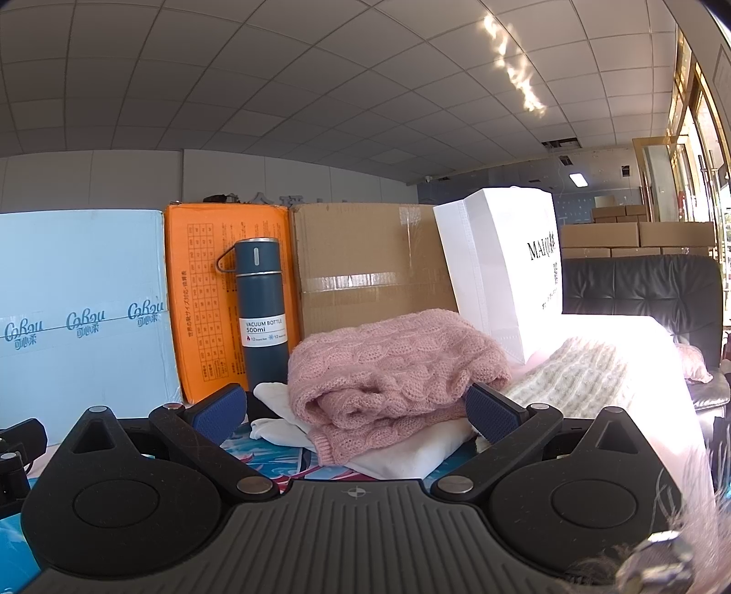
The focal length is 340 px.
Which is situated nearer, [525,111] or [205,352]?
[205,352]

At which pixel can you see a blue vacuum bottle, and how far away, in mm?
[262,311], 431 mm

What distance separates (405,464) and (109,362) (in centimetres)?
35.3

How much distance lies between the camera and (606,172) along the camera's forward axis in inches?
157.37

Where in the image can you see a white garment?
[402, 452]

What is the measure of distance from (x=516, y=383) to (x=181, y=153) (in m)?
4.349

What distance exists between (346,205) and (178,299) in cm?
29.1

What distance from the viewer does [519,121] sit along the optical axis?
3.231 metres

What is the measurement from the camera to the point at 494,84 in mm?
2502

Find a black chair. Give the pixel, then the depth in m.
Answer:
[640, 287], 1.158 m

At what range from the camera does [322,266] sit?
20.28 inches

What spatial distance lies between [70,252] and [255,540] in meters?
0.414

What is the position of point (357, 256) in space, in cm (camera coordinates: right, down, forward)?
(0.6, -7.6, 53.6)

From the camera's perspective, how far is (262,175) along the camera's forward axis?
416.1cm

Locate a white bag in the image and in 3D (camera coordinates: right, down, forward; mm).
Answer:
(502, 273), at (210, -43, 449)

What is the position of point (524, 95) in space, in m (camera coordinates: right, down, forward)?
(1.706, -2.085, 2.622)

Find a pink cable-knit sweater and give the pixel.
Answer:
(392, 365)

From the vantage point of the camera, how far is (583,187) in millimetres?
4516

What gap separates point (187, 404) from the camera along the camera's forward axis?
427 millimetres

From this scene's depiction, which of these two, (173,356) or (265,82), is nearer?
(173,356)

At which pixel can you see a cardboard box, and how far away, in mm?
(370, 273), 545 mm

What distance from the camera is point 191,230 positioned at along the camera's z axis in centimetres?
42.7

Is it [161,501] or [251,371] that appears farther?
[251,371]
